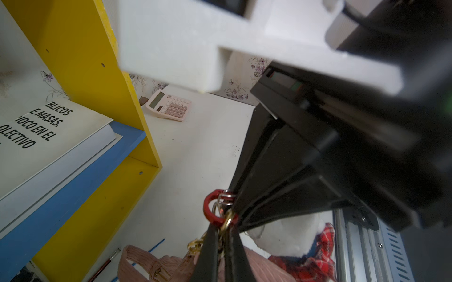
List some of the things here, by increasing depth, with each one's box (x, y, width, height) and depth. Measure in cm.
yellow and blue shelf: [0, 0, 161, 282], 32.1 cm
pink calculator: [145, 90, 46, 31], 60.1 cm

